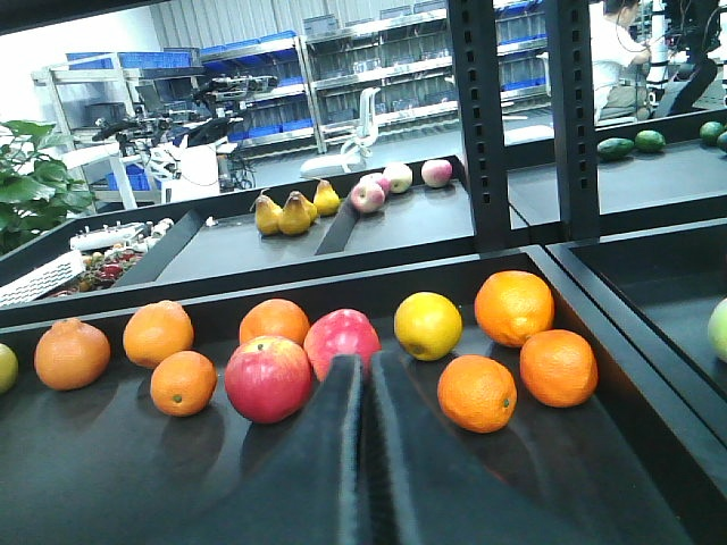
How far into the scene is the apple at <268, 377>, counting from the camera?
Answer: 0.591 m.
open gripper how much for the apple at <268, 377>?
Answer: 0.091 m.
